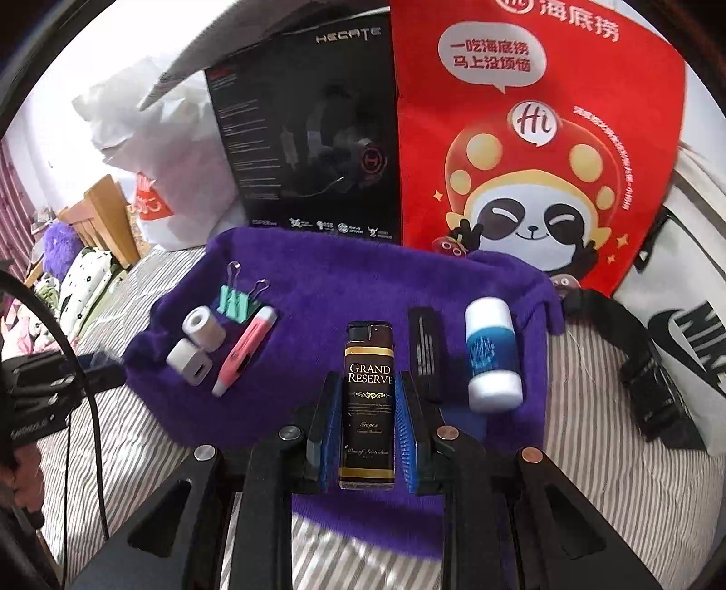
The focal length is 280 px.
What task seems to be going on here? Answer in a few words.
Picking up small objects with a gripper

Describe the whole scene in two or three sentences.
A black gripper reaches over a purple cloth spread on striped bedding, holding a dark lighter with gold bands. Small items such as binder clips, white rolls, a pink pen-like tool and a white bottle with a blue label lie on the cloth. Behind it are a black box, a red bag with a cartoon panda, and other bags.

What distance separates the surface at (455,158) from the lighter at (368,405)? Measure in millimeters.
That's roughly 181 mm.

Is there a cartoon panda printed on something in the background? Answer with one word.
Yes

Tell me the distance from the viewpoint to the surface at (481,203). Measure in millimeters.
Roughly 197 mm.

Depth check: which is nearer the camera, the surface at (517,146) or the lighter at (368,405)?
The lighter at (368,405) is closest.

